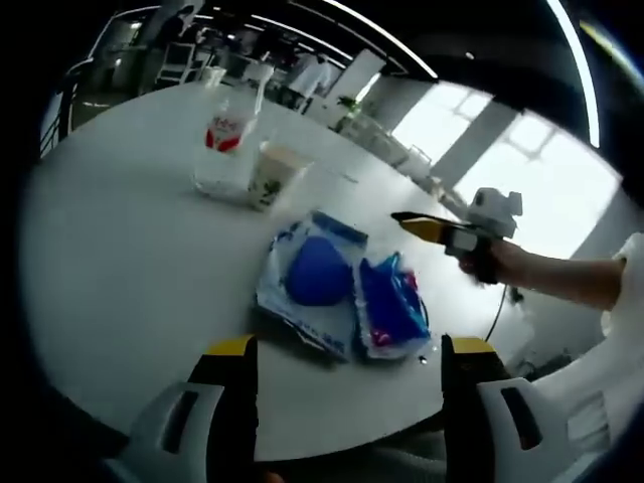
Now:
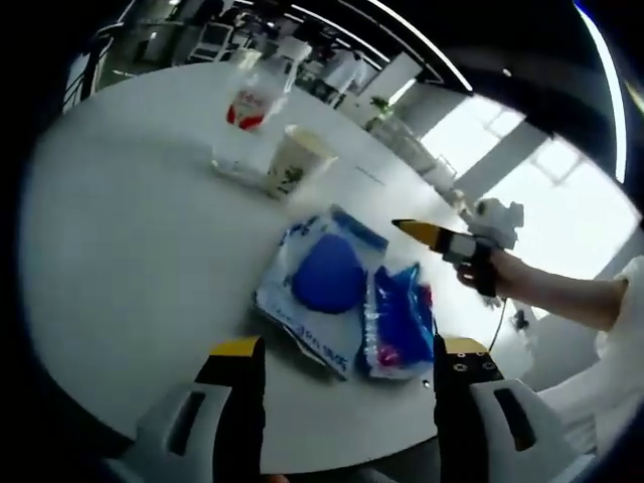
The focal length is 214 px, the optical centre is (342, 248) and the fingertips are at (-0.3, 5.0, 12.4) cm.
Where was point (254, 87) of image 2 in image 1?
[226, 111]
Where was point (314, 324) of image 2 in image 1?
[310, 316]
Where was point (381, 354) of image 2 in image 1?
[375, 337]
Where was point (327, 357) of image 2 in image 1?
[326, 344]
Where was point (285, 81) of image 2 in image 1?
[254, 101]
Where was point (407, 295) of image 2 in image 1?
[390, 282]
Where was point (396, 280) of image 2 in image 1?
[379, 269]
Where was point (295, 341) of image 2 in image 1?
[296, 332]
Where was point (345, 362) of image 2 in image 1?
[343, 346]
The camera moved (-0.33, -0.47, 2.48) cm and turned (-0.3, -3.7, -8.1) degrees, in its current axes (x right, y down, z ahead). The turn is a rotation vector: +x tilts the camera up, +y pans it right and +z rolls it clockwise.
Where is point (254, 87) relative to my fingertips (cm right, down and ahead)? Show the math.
Same point in image 1: (226, 111)
Lens distortion: too large to triangulate
Depth by eye ≈ 15.2 cm
Right of the camera ≈ -8.7 cm
Down from the camera ≈ -15.9 cm
Offset = (right, down, depth) − fingertips = (-8.7, -15.9, 15.2) − (-0.3, 5.0, 12.4) = (-8.4, -20.9, 2.8) cm
Is that point where the fingertips would close? no
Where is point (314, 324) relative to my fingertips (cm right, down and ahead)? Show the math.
Same point in image 1: (310, 316)
Lens distortion: small
With the camera's turn undone = (310, 316) rotated by (0.3, 3.7, 8.1) degrees = (315, 310)
Disparity in y = 310 − 324 = -14 px
Pixels from centre = 310 − 248 = 62 px
Depth = (focal length × move down − pixels from centre × move ahead) ÷ disparity = (214 × (-0.47) − 62 × 2.48) ÷ (-14) = (-100.58 − 153.76) ÷ (-14) = -254.34 ÷ (-14) = 18.2 cm
Right of the camera ≈ -2.5 cm
Down from the camera ≈ 6.8 cm
Offset = (right, down, depth) − fingertips = (-2.5, 6.8, 18.2) − (-0.3, 5.0, 12.4) = (-2.2, 1.8, 5.8) cm
Is that point where the fingertips would close? no
